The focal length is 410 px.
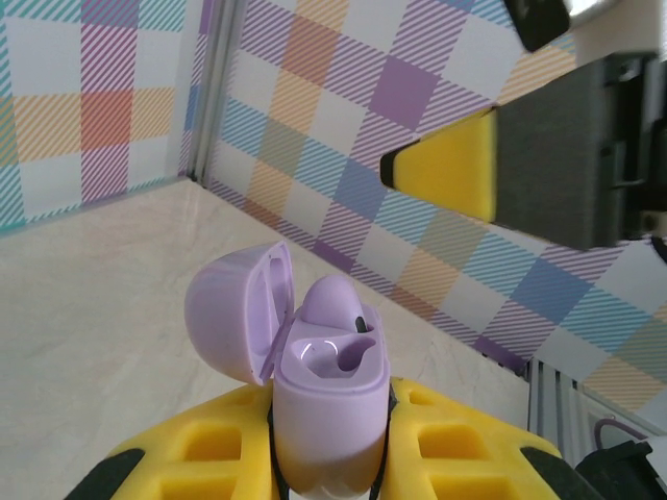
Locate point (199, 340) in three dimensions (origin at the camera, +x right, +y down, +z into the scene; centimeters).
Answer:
(-2.2, 1.6, 7.1)

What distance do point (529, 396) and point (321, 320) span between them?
0.648 metres

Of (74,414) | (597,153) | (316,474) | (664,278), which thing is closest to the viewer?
(316,474)

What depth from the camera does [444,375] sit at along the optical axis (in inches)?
23.26

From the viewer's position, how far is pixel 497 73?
0.574m

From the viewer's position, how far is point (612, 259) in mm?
596

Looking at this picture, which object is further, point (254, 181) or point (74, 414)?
point (254, 181)

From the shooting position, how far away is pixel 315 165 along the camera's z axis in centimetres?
75.4

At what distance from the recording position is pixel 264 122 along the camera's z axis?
767mm

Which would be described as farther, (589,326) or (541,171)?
(589,326)

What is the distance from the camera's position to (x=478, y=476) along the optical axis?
0.054 metres

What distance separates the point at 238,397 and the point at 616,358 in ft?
2.468

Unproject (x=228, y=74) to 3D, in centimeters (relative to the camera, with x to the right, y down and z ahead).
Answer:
(-18.3, -32.7, 75.2)

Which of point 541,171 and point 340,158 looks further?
point 340,158

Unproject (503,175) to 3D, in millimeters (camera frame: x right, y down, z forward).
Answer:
(58, -25, 134)

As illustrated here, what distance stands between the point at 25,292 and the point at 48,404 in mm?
159

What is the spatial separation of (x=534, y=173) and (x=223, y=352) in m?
0.115

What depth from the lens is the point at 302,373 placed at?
66mm

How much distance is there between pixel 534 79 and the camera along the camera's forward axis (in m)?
0.558

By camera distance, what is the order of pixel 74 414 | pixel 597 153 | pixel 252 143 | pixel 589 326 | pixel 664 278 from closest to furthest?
pixel 597 153
pixel 74 414
pixel 664 278
pixel 589 326
pixel 252 143

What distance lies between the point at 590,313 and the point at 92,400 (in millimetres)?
686

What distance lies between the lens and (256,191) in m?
0.831

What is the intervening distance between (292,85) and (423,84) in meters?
0.231
